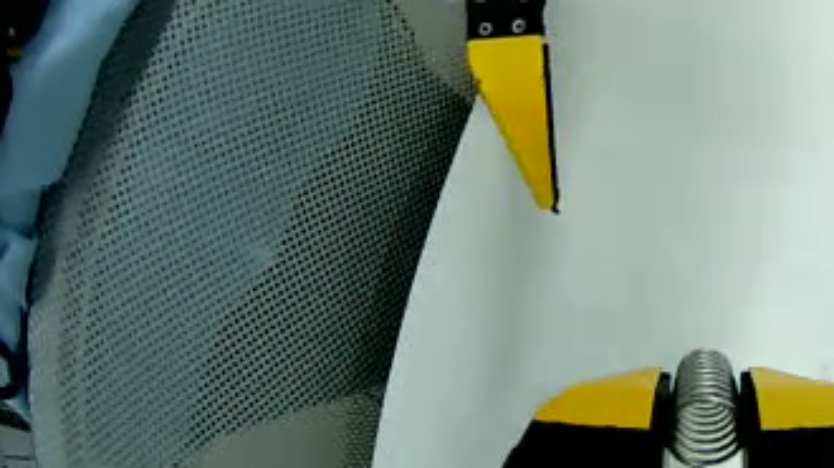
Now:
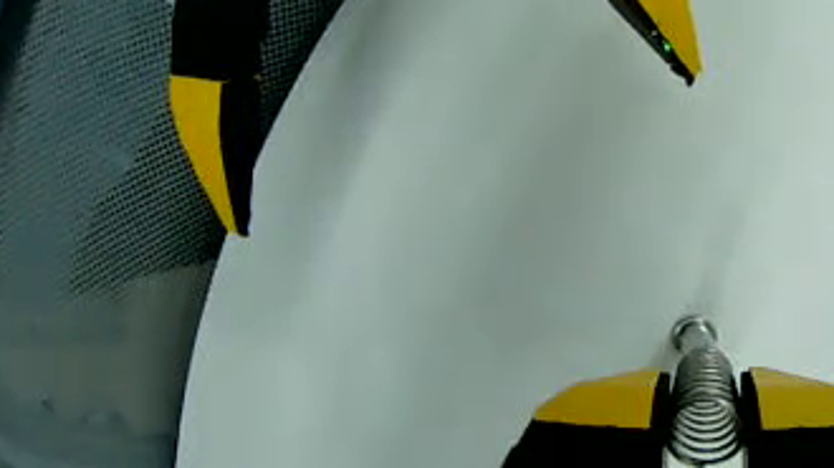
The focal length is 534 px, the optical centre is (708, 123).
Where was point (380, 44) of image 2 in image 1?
hidden
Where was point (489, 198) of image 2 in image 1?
[691, 177]
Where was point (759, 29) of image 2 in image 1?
out of view
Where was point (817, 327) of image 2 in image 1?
out of view
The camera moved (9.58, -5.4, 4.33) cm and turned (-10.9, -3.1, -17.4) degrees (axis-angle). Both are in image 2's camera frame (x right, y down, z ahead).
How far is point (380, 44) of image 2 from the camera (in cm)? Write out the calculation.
In image 1: hidden, so can't triangulate
Estimated depth ≈ 21.5 cm
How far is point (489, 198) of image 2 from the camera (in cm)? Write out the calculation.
In image 1: (691, 177)
Lens distortion: too large to triangulate
Estimated depth ≈ 20.6 cm
